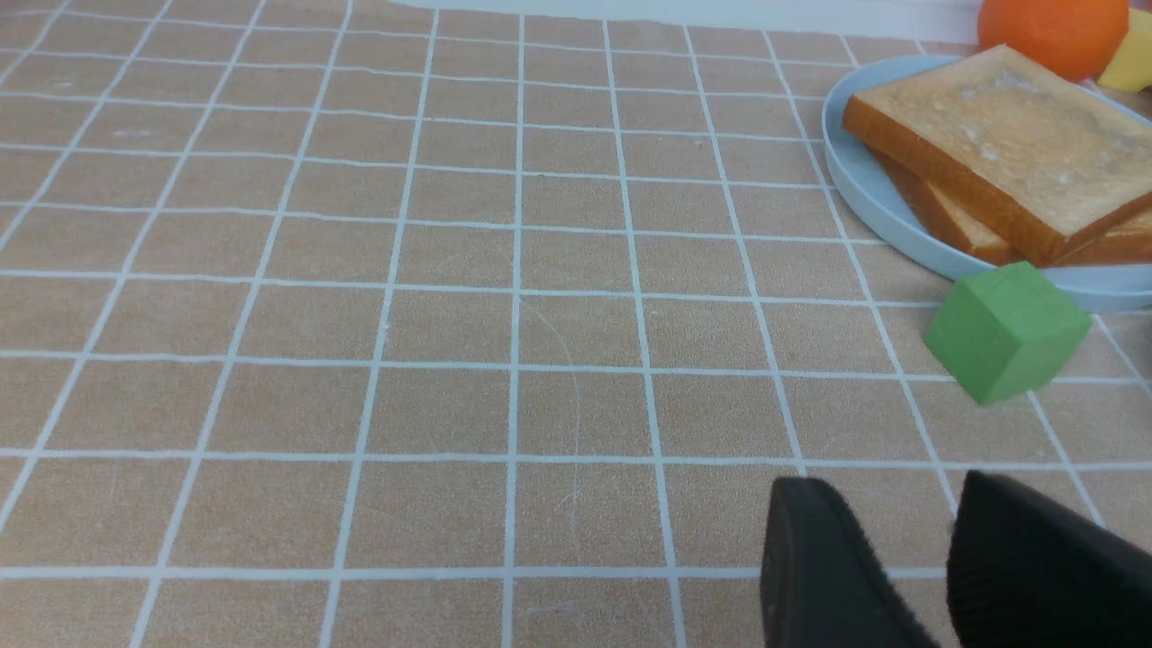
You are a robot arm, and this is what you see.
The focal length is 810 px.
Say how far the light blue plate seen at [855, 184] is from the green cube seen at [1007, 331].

4.0 inches

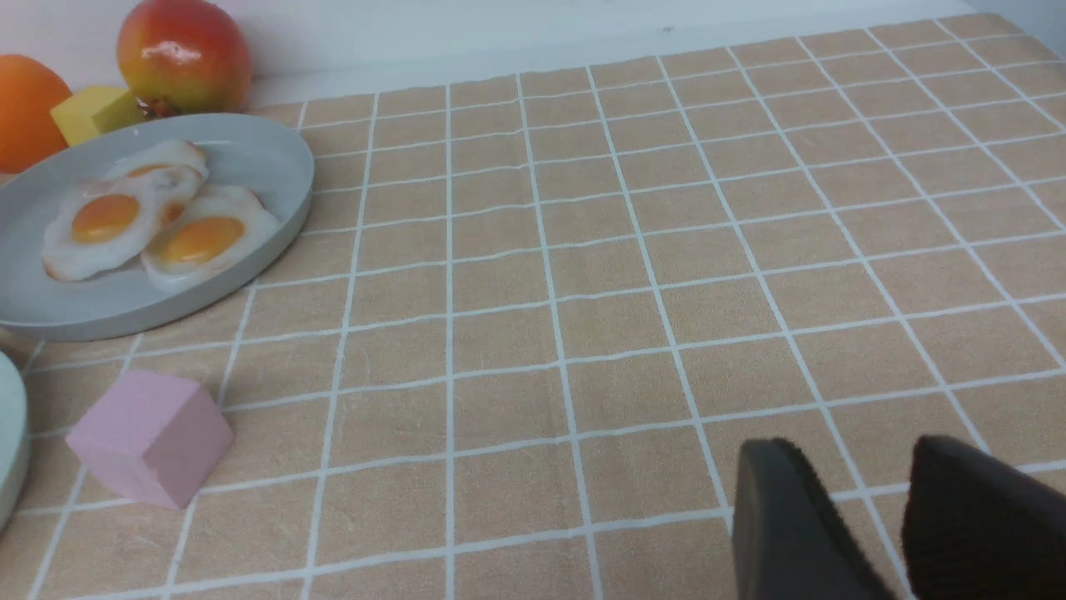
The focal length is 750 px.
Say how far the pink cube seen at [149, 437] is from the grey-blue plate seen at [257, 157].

9.2 inches

